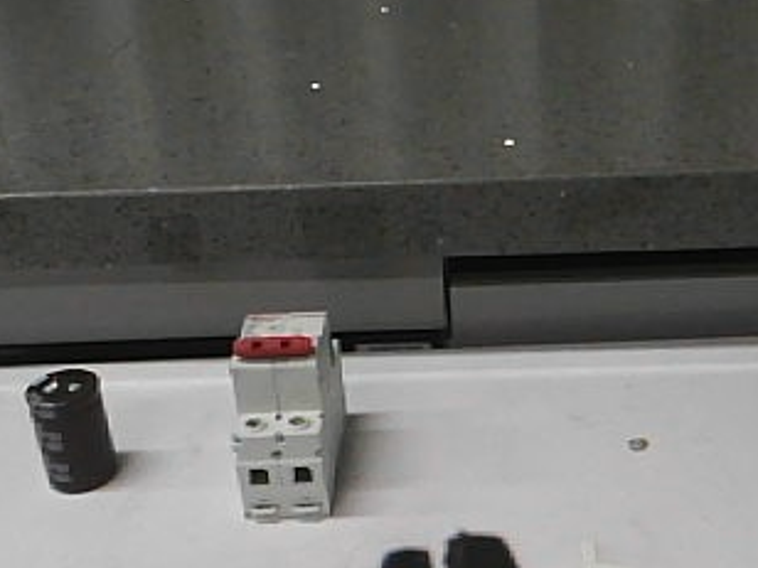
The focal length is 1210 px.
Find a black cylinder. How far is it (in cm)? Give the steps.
Location: (62, 397)
Edge pixels: (57, 371), (89, 490)
Size in pixels = sqrt((89 - 57)**2 + (490 - 371)**2) = 123 px
Real size ~ 5.3 cm
Depth = focal length * real size / size in pixels = 1210 * 5.3 / 123 = 52.1 cm
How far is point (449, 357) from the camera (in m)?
0.609
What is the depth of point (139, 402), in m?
0.587
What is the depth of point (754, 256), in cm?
61.2
